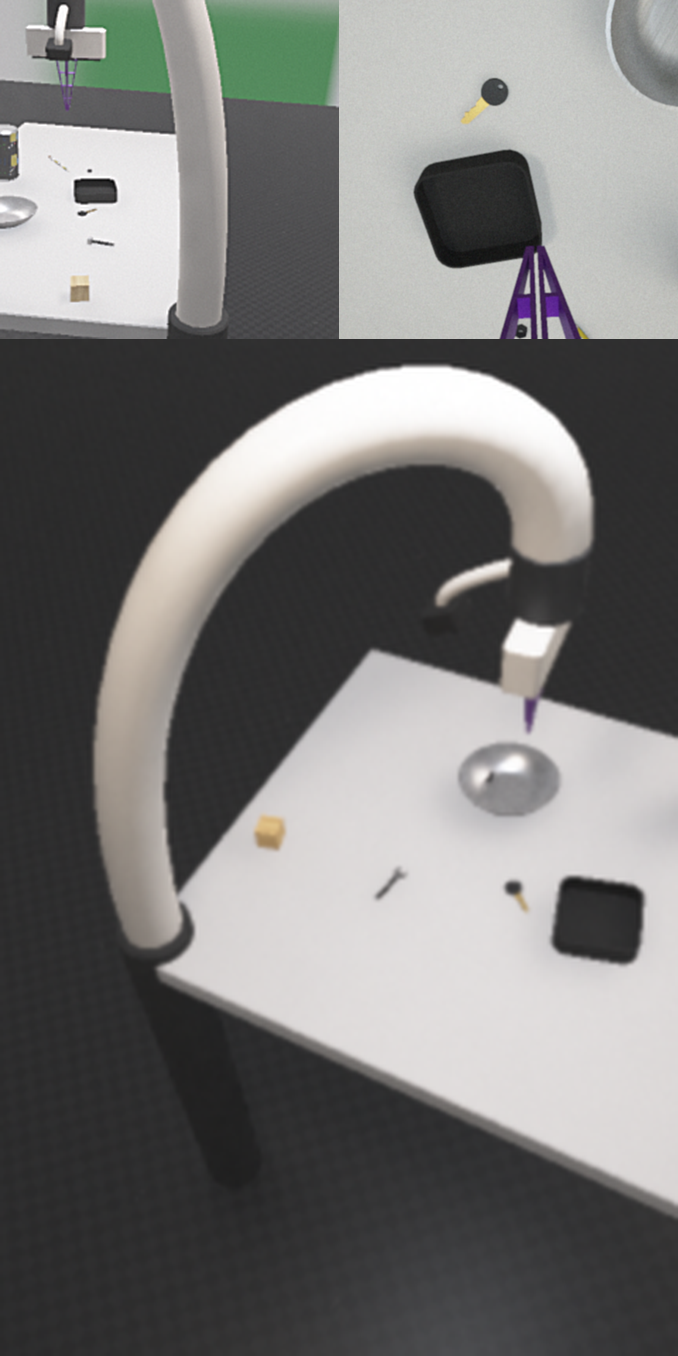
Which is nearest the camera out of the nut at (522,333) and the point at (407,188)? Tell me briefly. The point at (407,188) is the nearer one.
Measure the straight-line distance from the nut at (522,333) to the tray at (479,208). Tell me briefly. Looks like 0.156 m.
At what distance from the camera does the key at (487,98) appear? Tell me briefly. Its depth is about 0.344 m.
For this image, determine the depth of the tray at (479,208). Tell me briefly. 0.389 m.
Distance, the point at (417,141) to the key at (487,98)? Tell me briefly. Around 0.072 m.
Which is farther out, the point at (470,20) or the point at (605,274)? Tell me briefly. the point at (605,274)
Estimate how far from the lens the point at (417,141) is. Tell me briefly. About 0.367 m.
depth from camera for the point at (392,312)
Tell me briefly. It's 0.452 m away.
